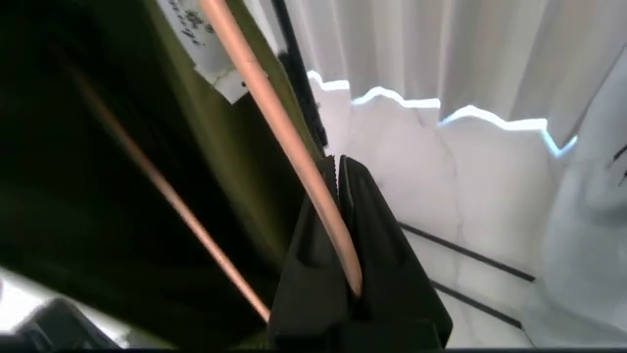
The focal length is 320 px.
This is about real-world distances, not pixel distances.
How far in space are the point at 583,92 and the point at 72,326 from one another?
136.8 centimetres

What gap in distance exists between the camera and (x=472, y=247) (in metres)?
1.031

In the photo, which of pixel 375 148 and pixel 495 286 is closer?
pixel 495 286

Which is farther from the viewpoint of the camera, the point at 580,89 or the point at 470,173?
the point at 470,173

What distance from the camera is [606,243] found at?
333 mm

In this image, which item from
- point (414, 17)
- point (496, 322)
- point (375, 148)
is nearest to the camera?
point (496, 322)

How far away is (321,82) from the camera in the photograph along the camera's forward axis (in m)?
1.611

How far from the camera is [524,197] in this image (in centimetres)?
107.4

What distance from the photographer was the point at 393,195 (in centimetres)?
119.9

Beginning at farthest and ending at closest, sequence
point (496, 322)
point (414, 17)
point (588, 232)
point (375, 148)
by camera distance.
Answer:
point (375, 148), point (414, 17), point (496, 322), point (588, 232)

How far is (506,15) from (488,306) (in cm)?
86.4

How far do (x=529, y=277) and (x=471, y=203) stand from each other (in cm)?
28.4

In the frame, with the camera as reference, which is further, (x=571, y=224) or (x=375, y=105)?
(x=375, y=105)

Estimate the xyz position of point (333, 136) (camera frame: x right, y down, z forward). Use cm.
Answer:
(9.4, -17.5, 142.0)

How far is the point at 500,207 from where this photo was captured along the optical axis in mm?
1077

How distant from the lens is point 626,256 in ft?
0.929

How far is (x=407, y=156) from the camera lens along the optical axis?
1280 mm

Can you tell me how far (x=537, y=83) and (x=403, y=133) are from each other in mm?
489

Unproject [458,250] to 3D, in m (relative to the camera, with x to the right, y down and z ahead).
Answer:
(0.482, 0.246, 1.034)

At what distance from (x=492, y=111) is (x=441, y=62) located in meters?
0.295

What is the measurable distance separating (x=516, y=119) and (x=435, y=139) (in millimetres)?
301

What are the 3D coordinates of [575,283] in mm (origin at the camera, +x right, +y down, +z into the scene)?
(330, 136, 391)

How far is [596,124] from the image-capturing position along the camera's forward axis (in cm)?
45.0
